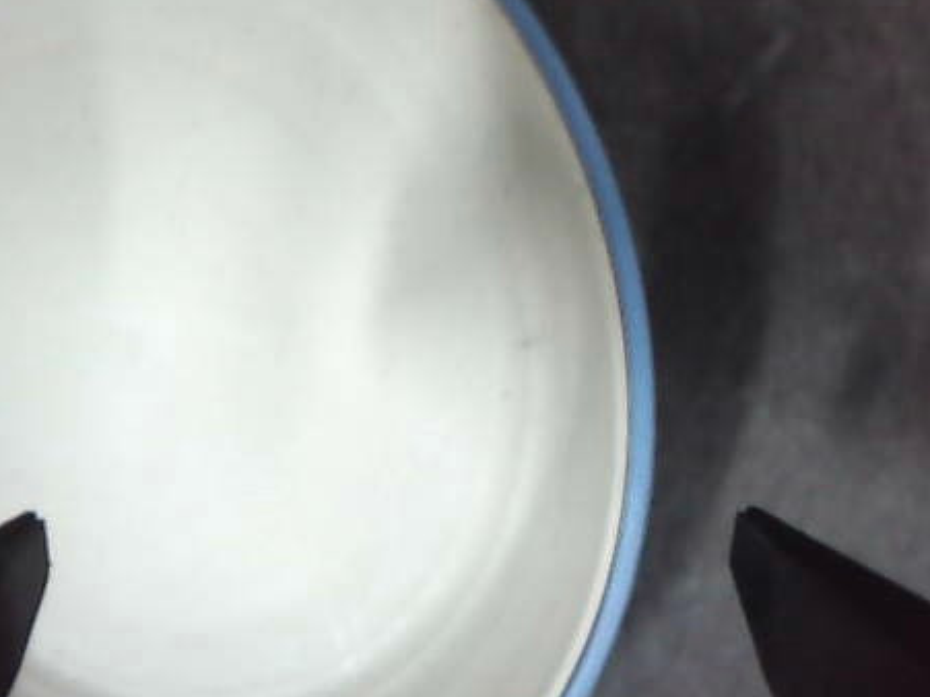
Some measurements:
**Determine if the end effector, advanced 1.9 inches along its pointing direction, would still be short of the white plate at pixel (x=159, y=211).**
yes

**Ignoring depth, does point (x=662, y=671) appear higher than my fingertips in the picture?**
no

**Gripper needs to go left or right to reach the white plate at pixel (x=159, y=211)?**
left

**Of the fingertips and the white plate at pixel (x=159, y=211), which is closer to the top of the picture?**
the white plate at pixel (x=159, y=211)

